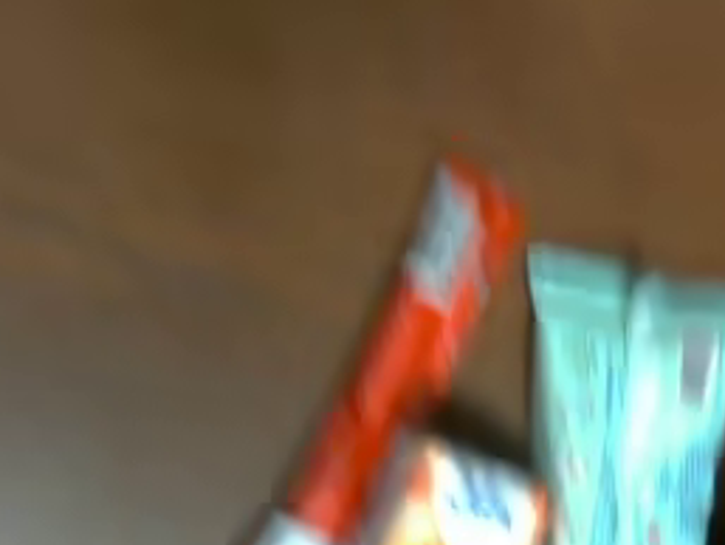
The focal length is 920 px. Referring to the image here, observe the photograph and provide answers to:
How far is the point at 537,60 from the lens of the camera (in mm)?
309

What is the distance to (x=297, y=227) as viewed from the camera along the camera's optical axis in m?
0.29

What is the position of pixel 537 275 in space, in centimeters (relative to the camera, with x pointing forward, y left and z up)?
(30.3, -5.9, -0.1)

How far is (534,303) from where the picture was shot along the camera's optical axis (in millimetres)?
300

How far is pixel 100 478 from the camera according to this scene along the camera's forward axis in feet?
0.92

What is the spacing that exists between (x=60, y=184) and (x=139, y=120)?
0.03 metres

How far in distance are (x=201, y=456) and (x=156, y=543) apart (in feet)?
0.10

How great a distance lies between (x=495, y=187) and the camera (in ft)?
1.00

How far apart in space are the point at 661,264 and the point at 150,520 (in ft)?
0.63

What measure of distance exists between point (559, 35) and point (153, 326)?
165 mm

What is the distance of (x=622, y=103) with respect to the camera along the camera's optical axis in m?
0.32

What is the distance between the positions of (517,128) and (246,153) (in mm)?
91

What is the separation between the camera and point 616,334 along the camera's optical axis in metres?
0.29

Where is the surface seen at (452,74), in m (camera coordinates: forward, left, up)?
(0.302, -0.030, 0.065)

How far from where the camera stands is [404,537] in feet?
0.86

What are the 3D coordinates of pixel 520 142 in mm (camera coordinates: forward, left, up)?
(308, -54, 44)

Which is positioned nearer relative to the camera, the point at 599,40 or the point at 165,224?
the point at 165,224

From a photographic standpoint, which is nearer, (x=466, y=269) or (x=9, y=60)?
(x=9, y=60)

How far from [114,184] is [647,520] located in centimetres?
19.7

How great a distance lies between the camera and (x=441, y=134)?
0.989 feet
